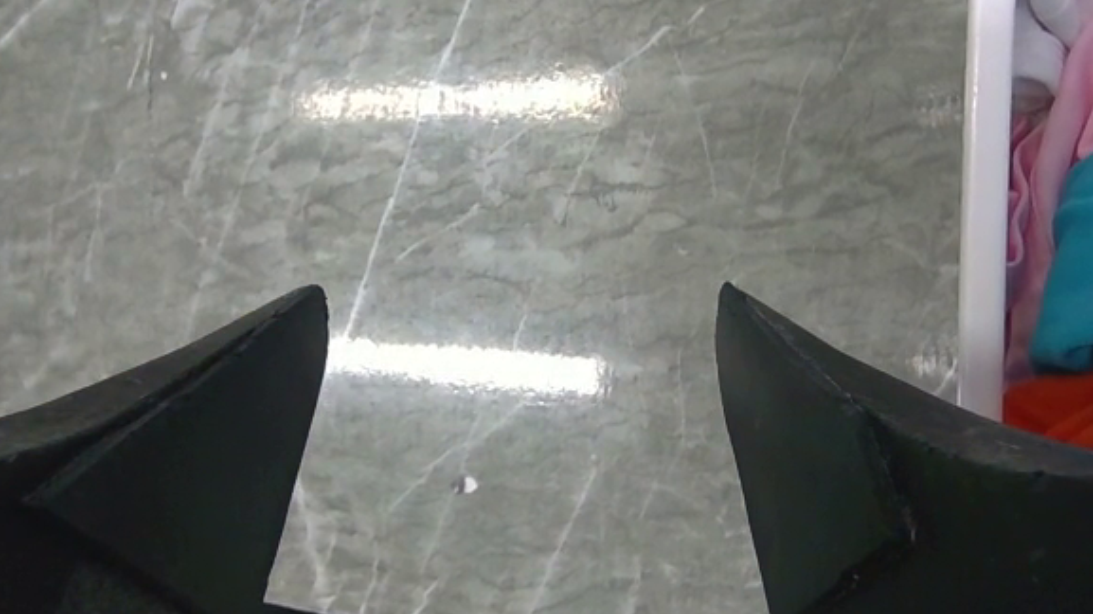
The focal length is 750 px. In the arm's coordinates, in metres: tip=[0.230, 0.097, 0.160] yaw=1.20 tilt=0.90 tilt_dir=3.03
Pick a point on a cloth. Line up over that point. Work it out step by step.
Cloth: pixel (1086, 410)
Where the gripper would land: (656, 257)
Error right in the picture ≈ 0.117 m
Error up in the picture ≈ -0.027 m
Picture right, in the arm's axes = (cos(yaw), sin(yaw)) = (cos(1.20), sin(1.20)) = (0.362, 0.932)
Picture up, in the arm's axes = (-sin(yaw), cos(yaw)) = (-0.932, 0.362)
Move = error right × picture right + error up × picture up = 0.117 × (0.362, 0.932) + (-0.027) × (-0.932, 0.362) = (0.068, 0.099) m
Target = tip + move = (0.230, 0.097) + (0.068, 0.099) = (0.298, 0.196) m
Distance to move = √(0.068² + 0.099²) = 0.120 m
Already lined up (within 0.02 m)? 0.120 ≥ 0.02, so no
